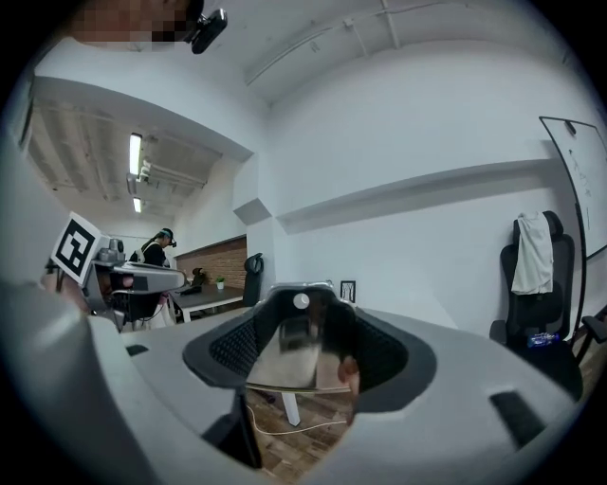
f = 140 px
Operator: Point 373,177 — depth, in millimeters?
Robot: about 809 mm
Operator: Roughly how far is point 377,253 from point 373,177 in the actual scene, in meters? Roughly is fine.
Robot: about 0.50 m
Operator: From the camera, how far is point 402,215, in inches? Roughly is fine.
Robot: about 33 in
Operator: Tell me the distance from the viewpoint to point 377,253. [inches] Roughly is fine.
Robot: about 36 in
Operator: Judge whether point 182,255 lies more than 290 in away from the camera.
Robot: no
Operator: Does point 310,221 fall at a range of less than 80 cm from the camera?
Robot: no
